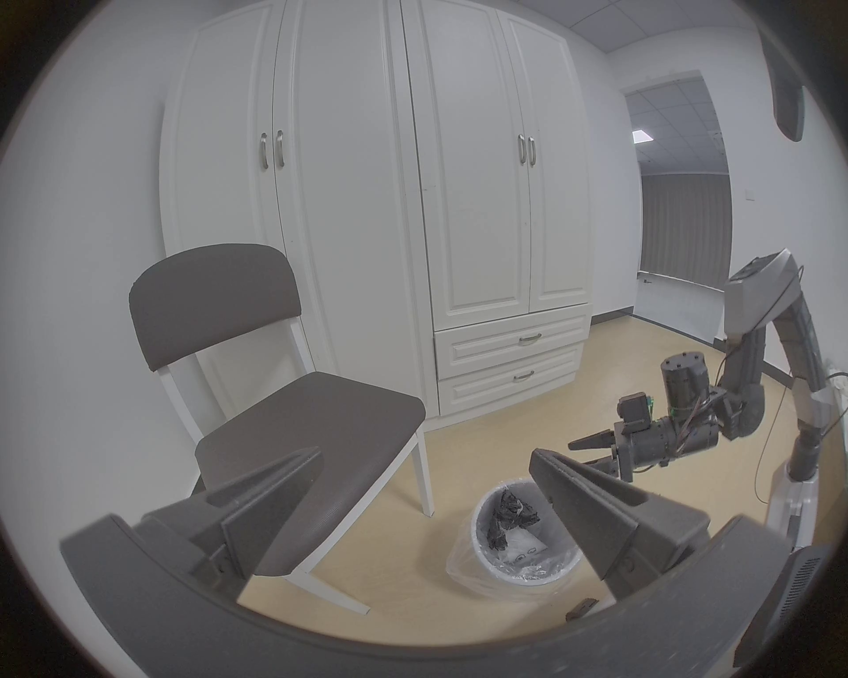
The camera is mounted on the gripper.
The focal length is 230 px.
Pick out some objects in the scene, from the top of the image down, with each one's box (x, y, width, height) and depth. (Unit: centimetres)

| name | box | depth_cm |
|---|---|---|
| brown chair | [129, 244, 305, 370] | 37.6 |
| small black object | [487, 489, 52, 62] | 39.0 |

